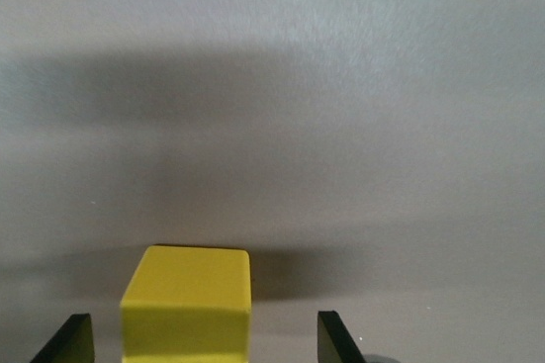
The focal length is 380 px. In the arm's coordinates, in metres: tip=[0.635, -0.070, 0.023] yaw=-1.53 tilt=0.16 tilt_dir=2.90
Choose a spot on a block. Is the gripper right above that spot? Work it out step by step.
Block: at (188, 337)
Where the gripper would land: (205, 320)
Gap right in the image ≈ -0.005 m
Gap up in the image ≈ 0.003 m
Image right, in the arm's axes = (cos(yaw), sin(yaw)) = (cos(-1.53), sin(-1.53)) = (0.041, -0.999)
Image up, in the arm's axes = (-sin(yaw), cos(yaw)) = (0.999, 0.041)
Move = gap right × image right + gap up × image up = -0.005 × (0.041, -0.999) + 0.003 × (0.999, 0.041) = (0.003, 0.005) m
Target = tip + move = (0.635, -0.070) + (0.003, 0.005) = (0.638, -0.065) m
Distance to move = √(0.003² + 0.005²) = 0.006 m
Lined up (within 0.02 m)? 0.006 < 0.02, so yes
